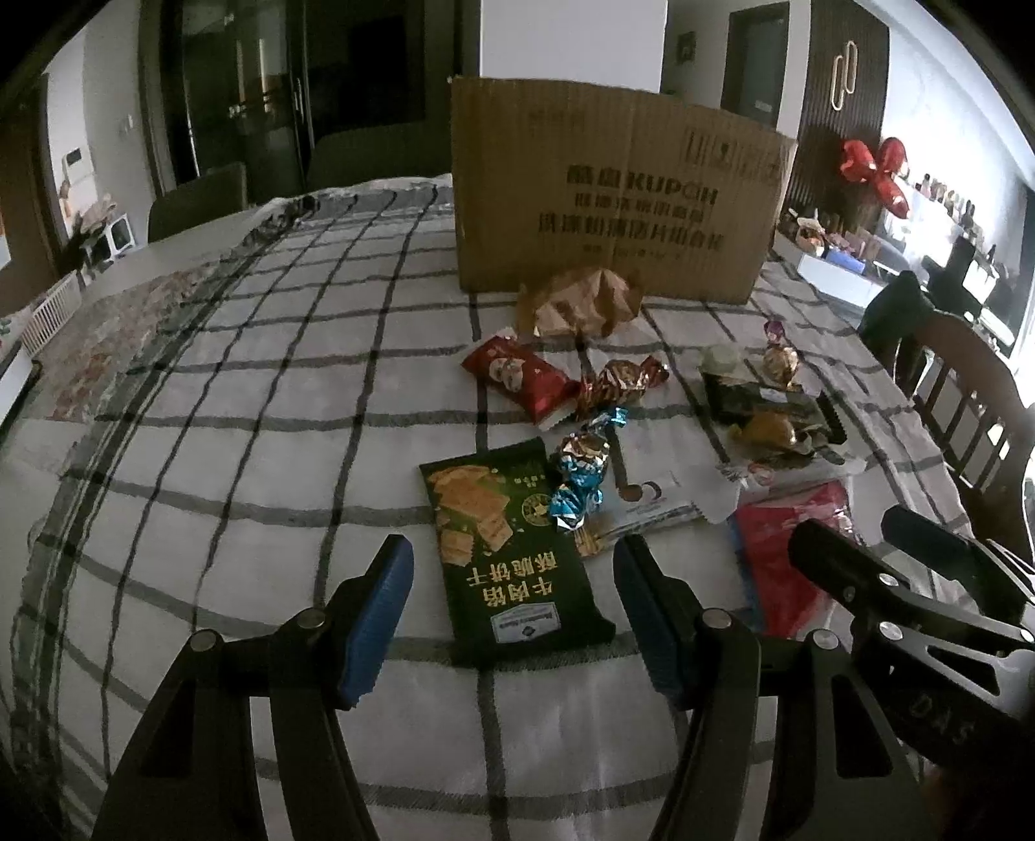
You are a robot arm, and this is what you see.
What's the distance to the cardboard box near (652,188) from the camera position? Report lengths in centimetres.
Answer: 19.9cm
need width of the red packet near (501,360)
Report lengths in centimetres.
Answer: 2.3cm
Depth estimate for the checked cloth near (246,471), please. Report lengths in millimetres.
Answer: 158mm
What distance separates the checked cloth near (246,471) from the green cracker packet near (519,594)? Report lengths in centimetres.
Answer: 13.8cm
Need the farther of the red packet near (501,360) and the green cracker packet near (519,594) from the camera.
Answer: The red packet
